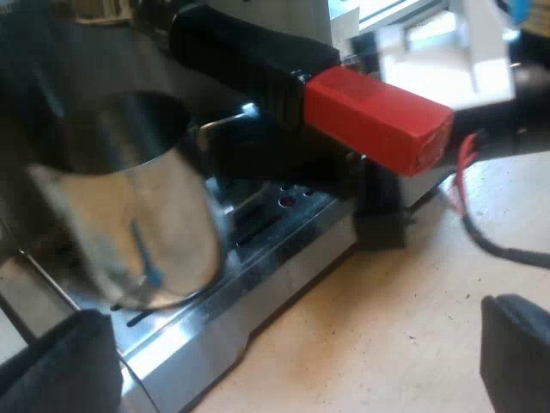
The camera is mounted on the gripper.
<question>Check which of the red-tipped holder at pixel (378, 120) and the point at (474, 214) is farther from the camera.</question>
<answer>point at (474, 214)</answer>
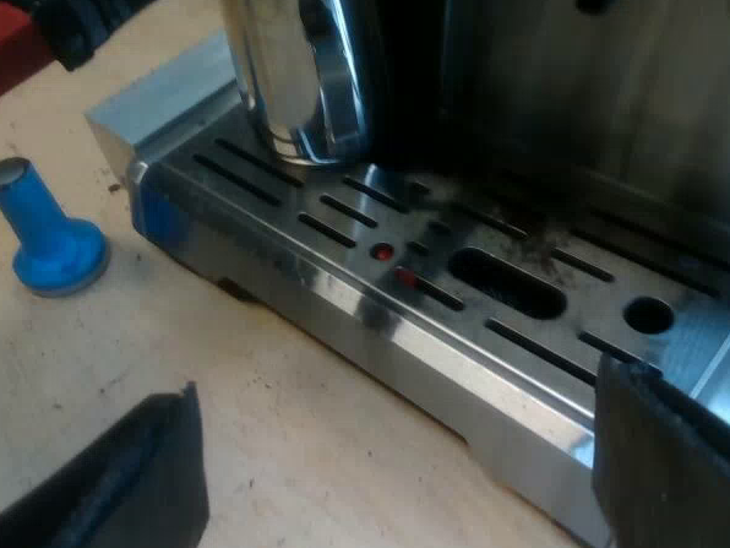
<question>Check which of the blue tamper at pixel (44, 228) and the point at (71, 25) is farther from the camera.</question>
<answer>blue tamper at pixel (44, 228)</answer>
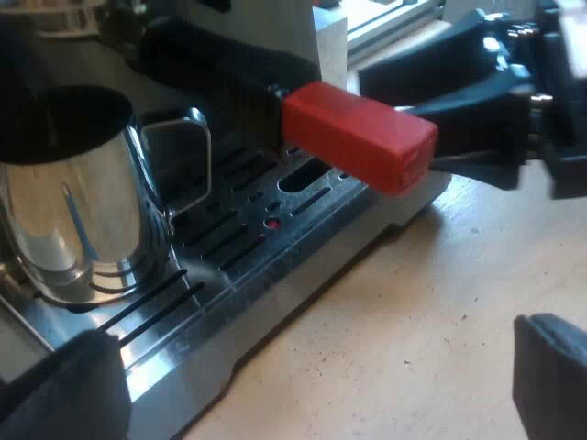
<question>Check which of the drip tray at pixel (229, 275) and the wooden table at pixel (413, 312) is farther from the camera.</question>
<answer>wooden table</answer>
